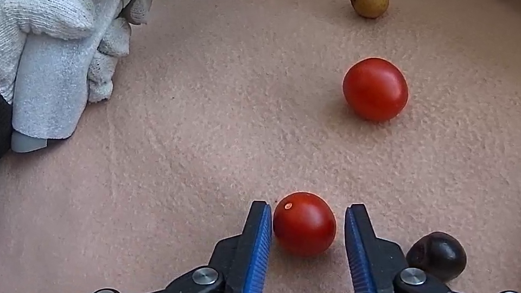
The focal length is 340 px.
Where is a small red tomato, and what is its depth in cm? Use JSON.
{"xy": [303, 225], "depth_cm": 11.9}
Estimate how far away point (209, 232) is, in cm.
13.9
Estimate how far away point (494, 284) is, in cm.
11.5
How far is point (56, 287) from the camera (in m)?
0.119
